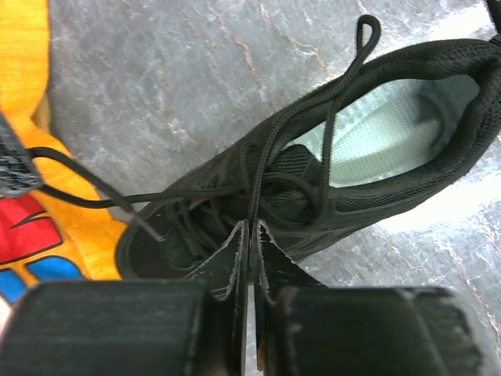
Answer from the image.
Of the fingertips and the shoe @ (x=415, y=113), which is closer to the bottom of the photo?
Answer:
The fingertips
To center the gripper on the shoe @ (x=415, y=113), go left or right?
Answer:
Right
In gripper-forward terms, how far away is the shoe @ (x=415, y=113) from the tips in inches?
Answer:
2.6 in
